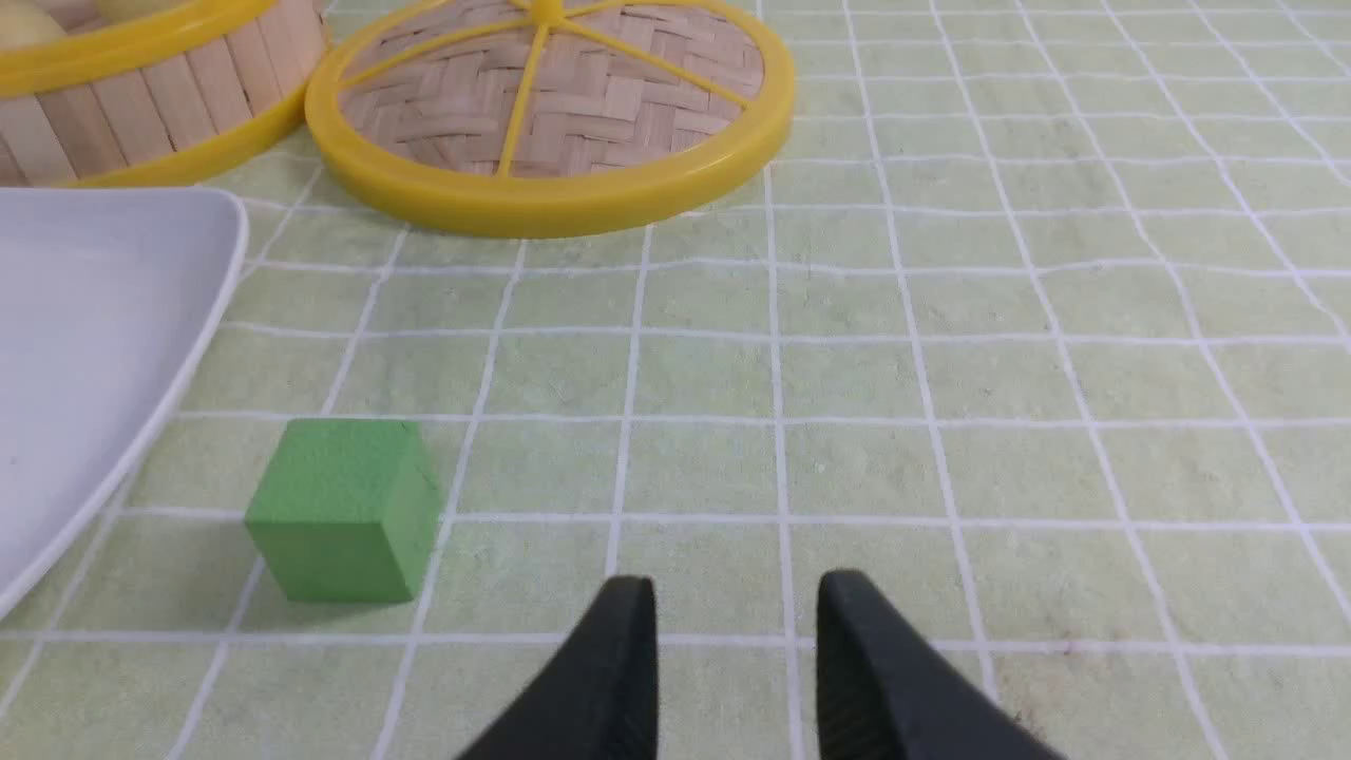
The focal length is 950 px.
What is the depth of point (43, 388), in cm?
30.9
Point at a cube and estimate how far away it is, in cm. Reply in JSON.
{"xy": [340, 520], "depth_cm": 23.1}
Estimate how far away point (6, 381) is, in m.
0.311
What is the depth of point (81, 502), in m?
0.275
